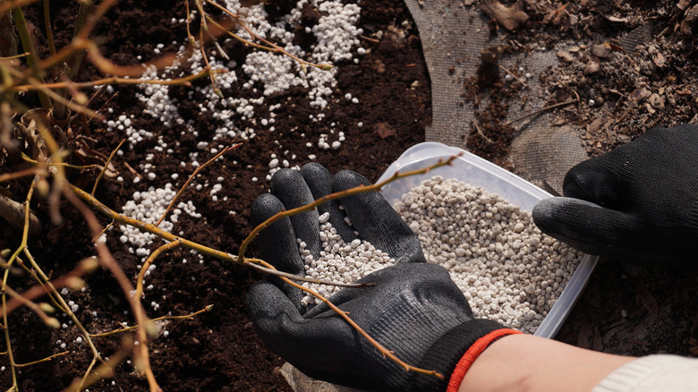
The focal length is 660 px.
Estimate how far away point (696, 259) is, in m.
0.64
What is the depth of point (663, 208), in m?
0.64
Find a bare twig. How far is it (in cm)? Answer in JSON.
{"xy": [329, 199], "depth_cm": 43.2}
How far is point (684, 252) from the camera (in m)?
0.64
